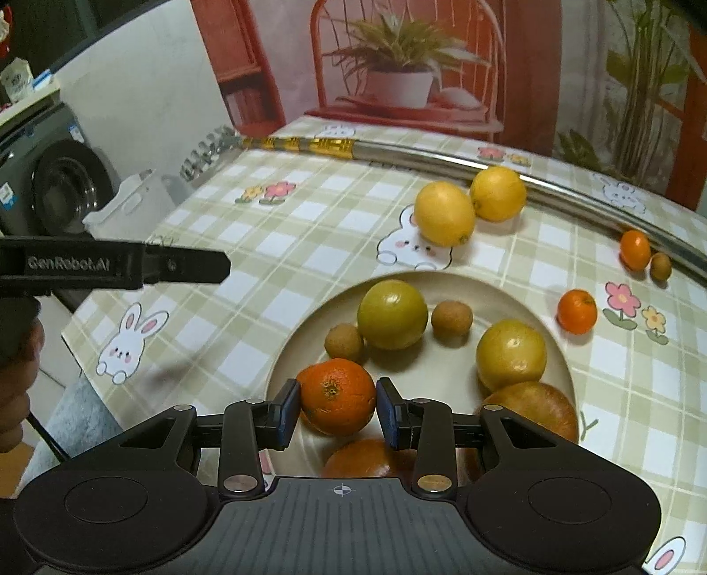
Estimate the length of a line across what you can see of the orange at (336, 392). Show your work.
True size ≈ 3.4 cm
Opposite edges: (331, 359), (344, 436)
Size in the image = √((344 - 331)² + (436 - 359)²) = 78 px
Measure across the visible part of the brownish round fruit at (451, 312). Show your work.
True size ≈ 2.5 cm
Opposite edges: (451, 300), (451, 336)
Size in the image = 336 - 300 = 36 px
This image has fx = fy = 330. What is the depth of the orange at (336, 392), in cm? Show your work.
Distance from the camera = focal length · true size / size in the image = 330 · 3.4 / 78 = 14.4 cm
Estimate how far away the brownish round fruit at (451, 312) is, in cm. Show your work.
Distance from the camera = focal length · true size / size in the image = 330 · 2.5 / 36 = 22.9 cm
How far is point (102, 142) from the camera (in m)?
1.041
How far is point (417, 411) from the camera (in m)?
0.103
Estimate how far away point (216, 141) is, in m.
0.575
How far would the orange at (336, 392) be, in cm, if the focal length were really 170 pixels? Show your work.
Distance from the camera = focal length · true size / size in the image = 170 · 3.4 / 78 = 7.4 cm
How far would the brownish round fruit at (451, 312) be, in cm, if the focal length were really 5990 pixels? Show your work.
Distance from the camera = focal length · true size / size in the image = 5990 · 2.5 / 36 = 416.0 cm
